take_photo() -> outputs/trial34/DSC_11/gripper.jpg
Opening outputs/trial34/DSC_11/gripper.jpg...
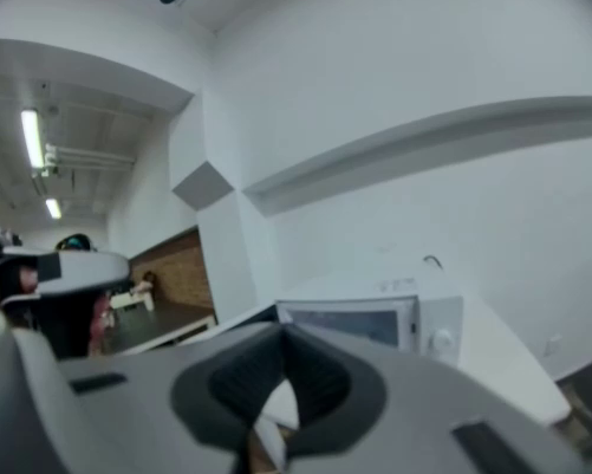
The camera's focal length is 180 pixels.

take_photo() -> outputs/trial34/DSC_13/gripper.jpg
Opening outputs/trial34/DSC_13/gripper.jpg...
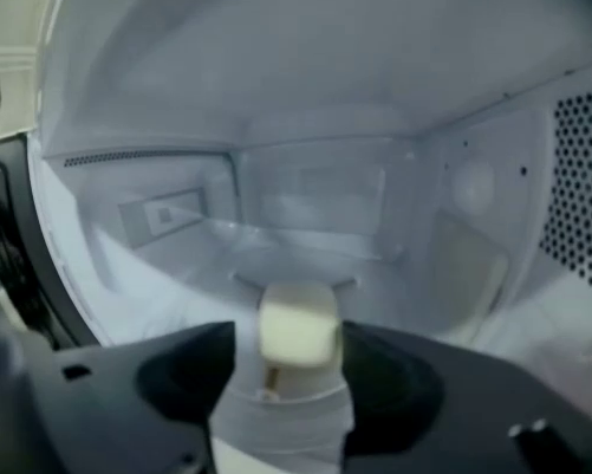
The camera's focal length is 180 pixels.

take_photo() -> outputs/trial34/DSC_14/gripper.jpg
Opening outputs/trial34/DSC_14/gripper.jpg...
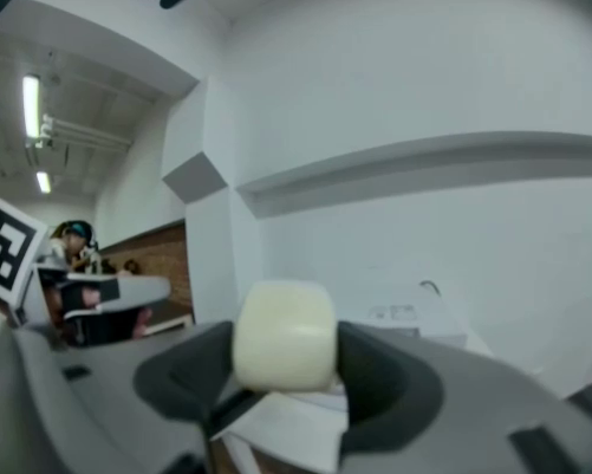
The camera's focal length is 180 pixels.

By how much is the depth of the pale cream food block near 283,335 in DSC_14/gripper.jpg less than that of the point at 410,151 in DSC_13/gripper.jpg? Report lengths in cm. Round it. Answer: 12 centimeters
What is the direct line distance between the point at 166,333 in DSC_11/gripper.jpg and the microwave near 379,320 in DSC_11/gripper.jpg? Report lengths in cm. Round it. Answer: approximately 129 centimeters
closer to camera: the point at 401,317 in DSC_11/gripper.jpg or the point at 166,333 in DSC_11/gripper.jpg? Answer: the point at 401,317 in DSC_11/gripper.jpg
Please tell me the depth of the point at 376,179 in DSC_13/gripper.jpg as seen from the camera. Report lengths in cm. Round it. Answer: approximately 23 centimeters
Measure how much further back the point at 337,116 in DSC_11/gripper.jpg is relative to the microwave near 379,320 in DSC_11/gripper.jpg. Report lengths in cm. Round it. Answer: approximately 28 centimeters
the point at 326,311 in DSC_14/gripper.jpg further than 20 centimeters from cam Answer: no
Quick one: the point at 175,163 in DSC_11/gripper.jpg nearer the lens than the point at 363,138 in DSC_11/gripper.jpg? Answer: no
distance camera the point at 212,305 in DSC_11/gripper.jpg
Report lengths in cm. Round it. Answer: approximately 135 centimeters
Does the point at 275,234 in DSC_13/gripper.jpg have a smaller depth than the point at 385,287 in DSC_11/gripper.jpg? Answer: yes
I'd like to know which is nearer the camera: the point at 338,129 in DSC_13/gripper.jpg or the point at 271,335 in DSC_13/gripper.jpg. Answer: the point at 271,335 in DSC_13/gripper.jpg
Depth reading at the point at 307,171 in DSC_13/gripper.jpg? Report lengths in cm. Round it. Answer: approximately 26 centimeters
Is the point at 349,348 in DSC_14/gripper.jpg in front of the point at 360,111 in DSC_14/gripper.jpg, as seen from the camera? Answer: yes
